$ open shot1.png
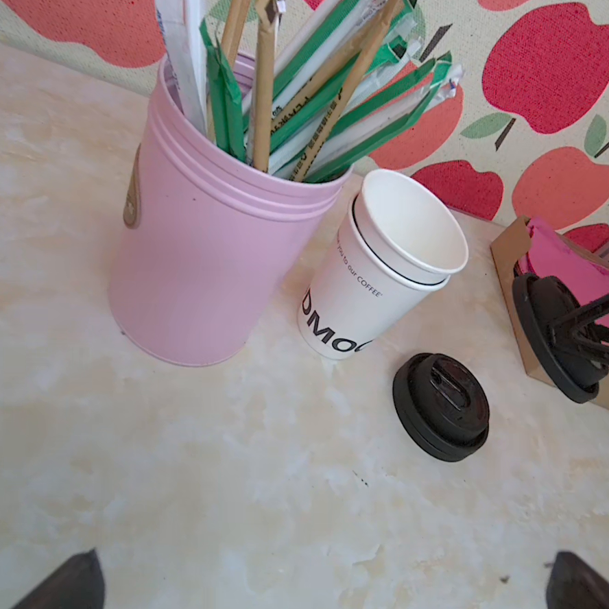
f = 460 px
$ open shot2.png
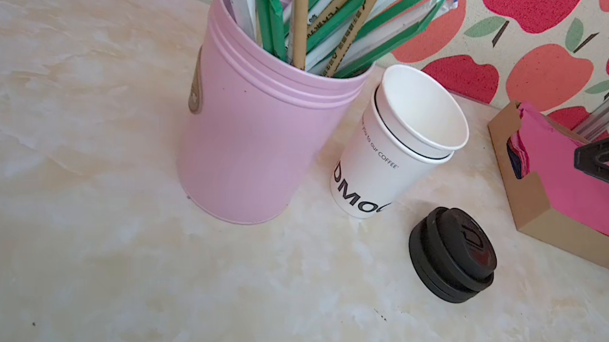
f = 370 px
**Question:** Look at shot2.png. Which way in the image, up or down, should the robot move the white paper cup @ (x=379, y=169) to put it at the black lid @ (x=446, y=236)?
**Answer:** Down.

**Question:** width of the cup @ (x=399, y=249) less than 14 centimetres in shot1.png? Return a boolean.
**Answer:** True

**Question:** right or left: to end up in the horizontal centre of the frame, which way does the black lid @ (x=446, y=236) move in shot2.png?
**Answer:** Left.

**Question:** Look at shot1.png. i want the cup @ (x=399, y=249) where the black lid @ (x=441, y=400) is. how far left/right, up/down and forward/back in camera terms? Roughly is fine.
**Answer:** 5 centimetres right; 10 centimetres down; 9 centimetres forward.

